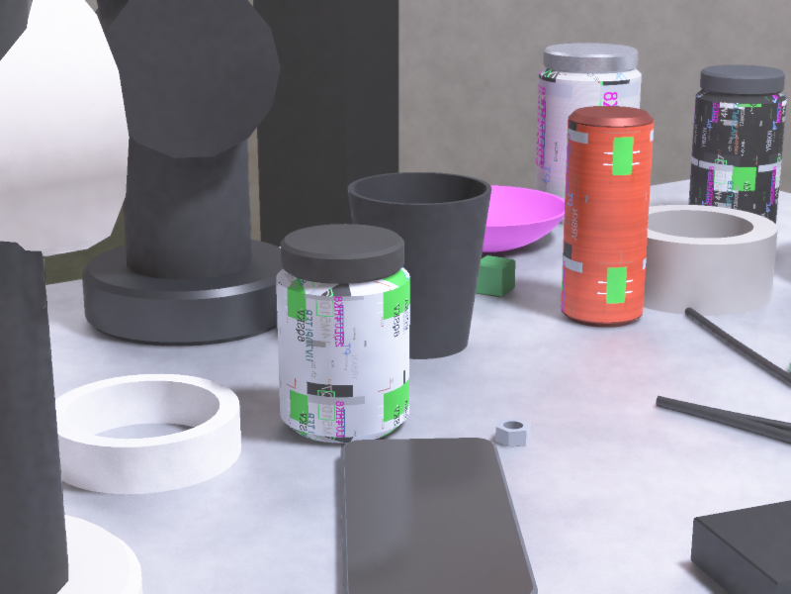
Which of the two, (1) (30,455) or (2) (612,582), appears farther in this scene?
(2) (612,582)

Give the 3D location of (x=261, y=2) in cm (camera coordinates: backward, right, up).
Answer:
(-257.6, -25.2, 55.3)

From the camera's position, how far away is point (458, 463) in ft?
2.15

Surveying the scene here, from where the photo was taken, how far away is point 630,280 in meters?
0.86

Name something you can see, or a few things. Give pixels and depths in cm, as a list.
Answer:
- can (606, 215): 84.6 cm
- nut (512, 433): 69.2 cm

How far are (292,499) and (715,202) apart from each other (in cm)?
52.2

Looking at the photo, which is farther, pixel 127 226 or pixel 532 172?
pixel 532 172

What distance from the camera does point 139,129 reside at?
801mm

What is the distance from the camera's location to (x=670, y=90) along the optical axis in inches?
131.80

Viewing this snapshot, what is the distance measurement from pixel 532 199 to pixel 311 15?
1.41 metres

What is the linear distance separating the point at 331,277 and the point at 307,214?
1.90 m

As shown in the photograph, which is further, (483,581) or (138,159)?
(138,159)

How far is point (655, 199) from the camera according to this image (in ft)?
3.94

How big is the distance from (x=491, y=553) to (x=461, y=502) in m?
0.05

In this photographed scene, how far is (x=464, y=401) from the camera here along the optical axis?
0.75m

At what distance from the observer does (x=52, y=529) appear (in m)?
0.48

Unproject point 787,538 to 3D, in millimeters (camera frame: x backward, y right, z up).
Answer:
(-556, 159, -98)

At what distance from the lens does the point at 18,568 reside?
0.47 metres
